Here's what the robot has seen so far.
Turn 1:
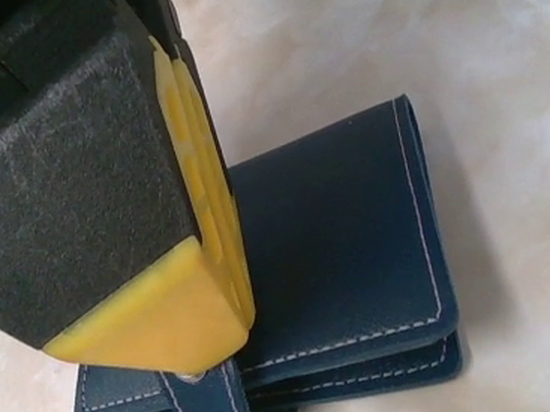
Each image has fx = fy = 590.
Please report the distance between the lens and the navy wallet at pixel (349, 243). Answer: approx. 5.6 inches
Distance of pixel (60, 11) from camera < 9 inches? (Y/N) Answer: Y
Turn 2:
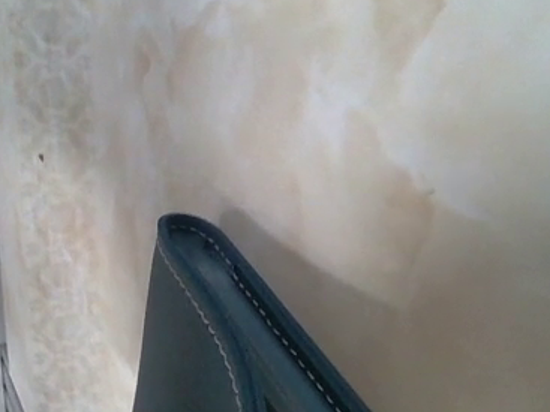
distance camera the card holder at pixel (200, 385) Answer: approx. 4.3 inches
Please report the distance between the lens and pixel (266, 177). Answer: approx. 4.6 inches
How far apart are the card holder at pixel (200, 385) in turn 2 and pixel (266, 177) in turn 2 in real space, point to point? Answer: approx. 1.6 inches
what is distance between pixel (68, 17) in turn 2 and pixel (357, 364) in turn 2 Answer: approx. 7.7 inches
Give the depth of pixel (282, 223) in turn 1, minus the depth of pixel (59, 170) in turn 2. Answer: -4.5 inches
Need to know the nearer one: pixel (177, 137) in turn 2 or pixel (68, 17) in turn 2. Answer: pixel (177, 137) in turn 2
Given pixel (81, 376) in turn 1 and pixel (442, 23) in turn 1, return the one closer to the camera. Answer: pixel (81, 376) in turn 1
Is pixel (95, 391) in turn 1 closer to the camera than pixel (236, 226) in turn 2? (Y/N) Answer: N
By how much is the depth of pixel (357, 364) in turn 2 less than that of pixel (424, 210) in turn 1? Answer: 1.6 inches
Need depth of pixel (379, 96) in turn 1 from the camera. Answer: approx. 7.4 inches
